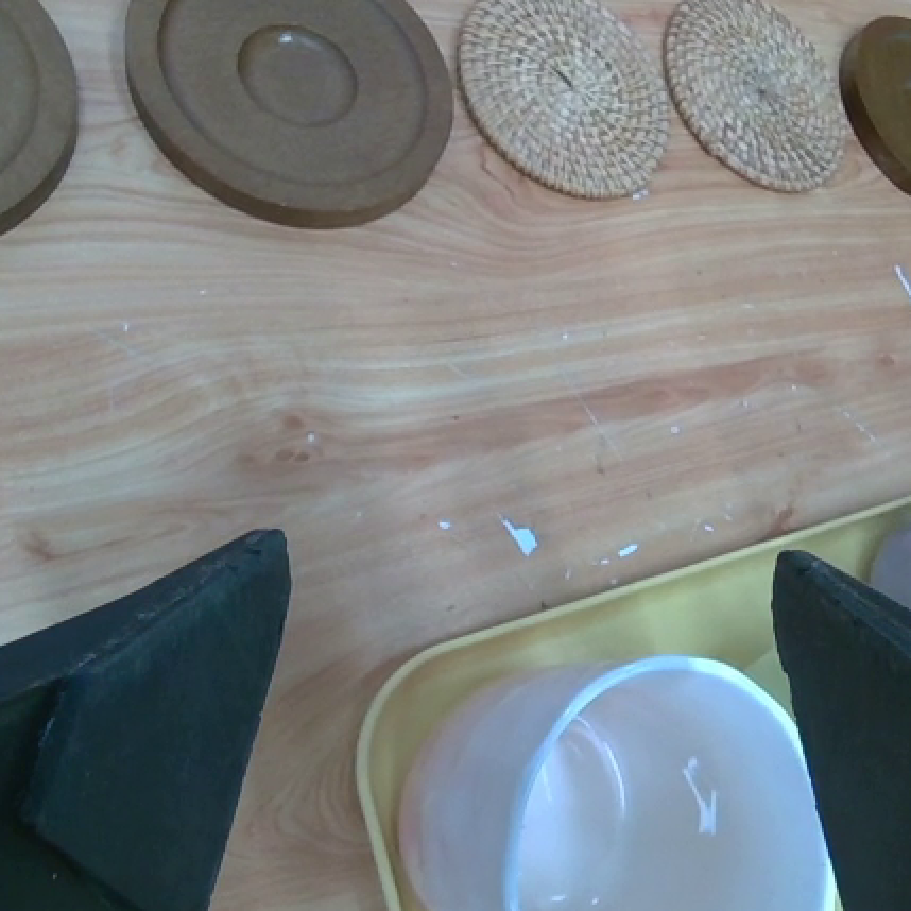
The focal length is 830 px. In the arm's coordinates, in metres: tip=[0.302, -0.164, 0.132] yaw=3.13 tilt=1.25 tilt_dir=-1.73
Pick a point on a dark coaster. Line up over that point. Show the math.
Dark coaster: at (289, 79)
Where the gripper would land: (367, 638)
Offset right in the image ≈ -0.049 m
Offset up in the image ≈ 0.183 m
Image right, in the arm's axes = (cos(yaw), sin(yaw)) = (cos(3.13), sin(3.13)) = (-1.000, 0.012)
Image up, in the arm's axes = (-sin(yaw), cos(yaw)) = (-0.012, -1.000)
Move = offset right * image right + offset up * image up = -0.049 * (-1.000, 0.012) + 0.183 * (-0.012, -1.000) = (0.047, -0.184) m
New position = tip + move = (0.302, -0.164) + (0.047, -0.184) = (0.349, -0.348) m
Length of the move = sqrt(0.047^2 + (-0.184)^2) = 0.190 m
Lined up before the move (within 0.02 m)? 0.190 >= 0.02, so no
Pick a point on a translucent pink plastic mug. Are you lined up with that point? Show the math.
Translucent pink plastic mug: at (619, 812)
Where the gripper would land: (367, 638)
Offset right in the image ≈ 0.081 m
Offset up in the image ≈ -0.048 m
Image right, in the arm's axes = (cos(yaw), sin(yaw)) = (cos(3.13), sin(3.13)) = (-1.000, 0.012)
Image up, in the arm's axes = (-sin(yaw), cos(yaw)) = (-0.012, -1.000)
Move = offset right * image right + offset up * image up = 0.081 * (-1.000, 0.012) + (-0.048) * (-0.012, -1.000) = (-0.080, 0.049) m
New position = tip + move = (0.302, -0.164) + (-0.080, 0.049) = (0.222, -0.115) m
Length of the move = sqrt((-0.080)^2 + 0.049^2) = 0.094 m
Lined up (within 0.02 m)? 0.094 >= 0.02, so no
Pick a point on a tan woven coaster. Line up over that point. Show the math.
Tan woven coaster: at (563, 88)
Where the gripper would land: (367, 638)
Offset right in the image ≈ 0.055 m
Offset up in the image ≈ 0.225 m
Image right, in the arm's axes = (cos(yaw), sin(yaw)) = (cos(3.13), sin(3.13)) = (-1.000, 0.012)
Image up, in the arm's axes = (-sin(yaw), cos(yaw)) = (-0.012, -1.000)
Move = offset right * image right + offset up * image up = 0.055 * (-1.000, 0.012) + 0.225 * (-0.012, -1.000) = (-0.058, -0.224) m
New position = tip + move = (0.302, -0.164) + (-0.058, -0.224) = (0.244, -0.388) m
Length of the move = sqrt((-0.058)^2 + (-0.224)^2) = 0.231 m
Lined up before the move (within 0.02 m)? 0.231 >= 0.02, so no
